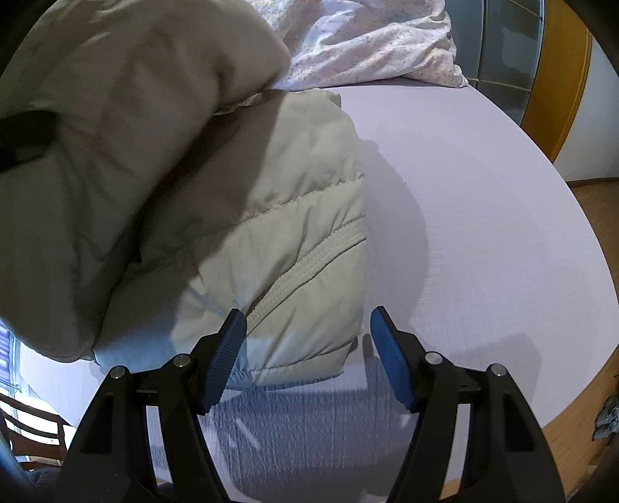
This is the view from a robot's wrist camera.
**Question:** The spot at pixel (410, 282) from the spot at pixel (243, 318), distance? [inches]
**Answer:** A straight line from the spot at pixel (410, 282) to the spot at pixel (243, 318) would be 4.8 inches long.

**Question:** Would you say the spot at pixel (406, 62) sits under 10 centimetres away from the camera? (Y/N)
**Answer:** N

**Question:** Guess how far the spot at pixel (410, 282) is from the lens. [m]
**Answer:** Along the camera's viewing axis, the spot at pixel (410, 282) is 0.167 metres out.

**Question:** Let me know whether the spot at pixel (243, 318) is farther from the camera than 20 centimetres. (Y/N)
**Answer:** N

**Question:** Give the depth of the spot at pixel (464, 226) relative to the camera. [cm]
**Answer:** From the lens, the spot at pixel (464, 226) is about 17.7 centimetres away.

